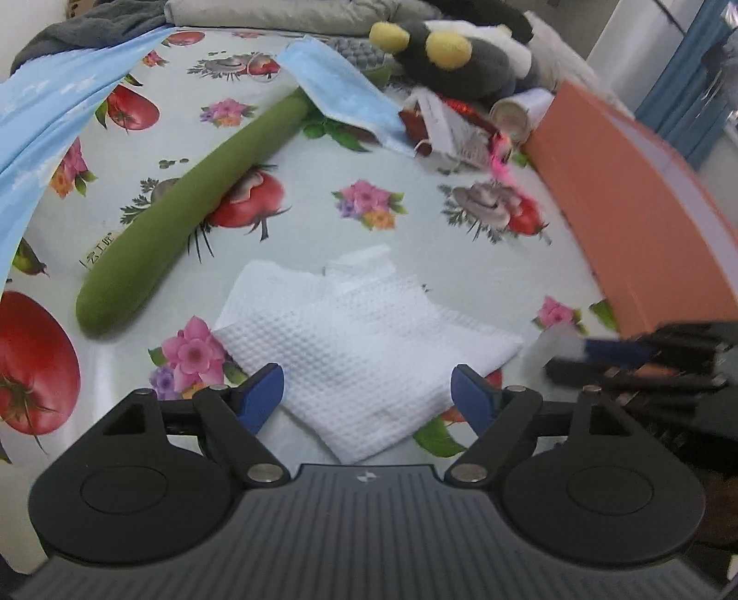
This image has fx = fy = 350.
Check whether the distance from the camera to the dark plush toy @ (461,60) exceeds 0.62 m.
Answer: no
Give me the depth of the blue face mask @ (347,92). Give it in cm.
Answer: 33.0 cm
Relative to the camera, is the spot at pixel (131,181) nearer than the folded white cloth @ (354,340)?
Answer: no
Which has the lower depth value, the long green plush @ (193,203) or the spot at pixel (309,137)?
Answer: the long green plush @ (193,203)
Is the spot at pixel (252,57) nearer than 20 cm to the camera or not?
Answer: no
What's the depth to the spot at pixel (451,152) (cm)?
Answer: 30.4 cm
